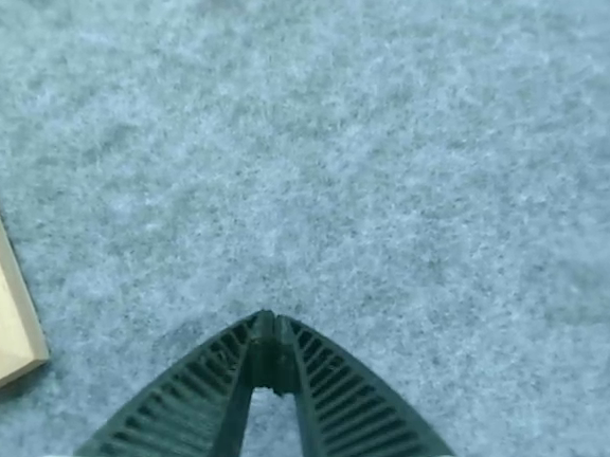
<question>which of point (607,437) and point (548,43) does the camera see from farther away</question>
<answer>Point (548,43).</answer>
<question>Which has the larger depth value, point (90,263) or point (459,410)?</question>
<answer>Point (90,263).</answer>
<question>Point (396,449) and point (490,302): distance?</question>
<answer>~65 millimeters.</answer>
